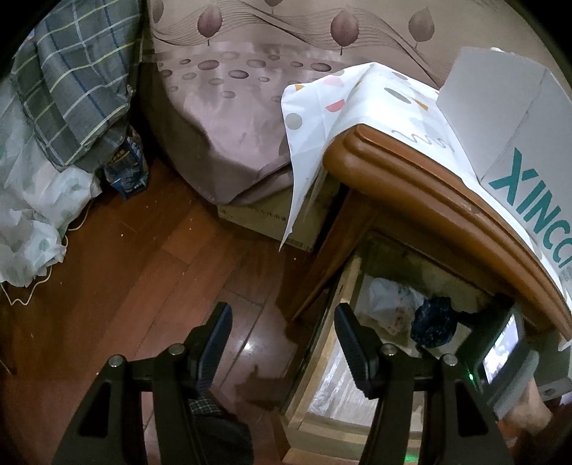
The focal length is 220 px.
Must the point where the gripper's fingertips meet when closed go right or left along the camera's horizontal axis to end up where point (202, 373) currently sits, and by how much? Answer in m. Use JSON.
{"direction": "left", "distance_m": 0.029}

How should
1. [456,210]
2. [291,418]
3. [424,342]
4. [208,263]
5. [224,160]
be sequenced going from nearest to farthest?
[456,210]
[291,418]
[424,342]
[224,160]
[208,263]

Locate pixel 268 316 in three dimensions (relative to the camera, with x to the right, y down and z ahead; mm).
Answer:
(-35, 174, 522)

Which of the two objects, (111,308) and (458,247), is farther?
(111,308)

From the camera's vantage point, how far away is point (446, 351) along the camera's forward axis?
0.833ft

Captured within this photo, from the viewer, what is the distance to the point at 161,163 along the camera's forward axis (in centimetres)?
74.8

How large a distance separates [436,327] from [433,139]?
0.798ft

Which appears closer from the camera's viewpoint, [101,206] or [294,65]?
[294,65]

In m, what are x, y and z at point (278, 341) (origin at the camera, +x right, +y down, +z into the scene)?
(-0.010, 0.229, 0.496)

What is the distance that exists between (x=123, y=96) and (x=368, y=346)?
806 millimetres

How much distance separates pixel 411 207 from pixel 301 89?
35.2 centimetres

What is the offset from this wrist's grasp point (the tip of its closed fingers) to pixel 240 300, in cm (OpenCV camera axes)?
(-10.6, 10.2, 40.3)

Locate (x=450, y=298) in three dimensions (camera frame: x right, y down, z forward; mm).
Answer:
(274, 85, 273)

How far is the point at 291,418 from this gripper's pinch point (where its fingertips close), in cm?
12.3

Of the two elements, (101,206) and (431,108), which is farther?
(101,206)

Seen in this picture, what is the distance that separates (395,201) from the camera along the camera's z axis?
0.108 metres

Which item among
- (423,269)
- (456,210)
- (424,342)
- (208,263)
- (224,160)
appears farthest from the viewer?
(208,263)

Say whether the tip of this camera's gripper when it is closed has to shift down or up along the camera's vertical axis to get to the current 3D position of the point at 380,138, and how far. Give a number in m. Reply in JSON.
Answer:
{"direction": "up", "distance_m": 0.094}

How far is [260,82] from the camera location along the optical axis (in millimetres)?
372

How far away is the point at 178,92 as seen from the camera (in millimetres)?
385

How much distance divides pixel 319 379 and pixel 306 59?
0.526 metres

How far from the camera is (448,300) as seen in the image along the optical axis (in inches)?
10.63

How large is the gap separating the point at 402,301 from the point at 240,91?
49.8 cm

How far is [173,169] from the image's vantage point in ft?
2.418

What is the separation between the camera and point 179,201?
2.178ft

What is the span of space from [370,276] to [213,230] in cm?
47.0

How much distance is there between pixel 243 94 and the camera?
39.1 cm
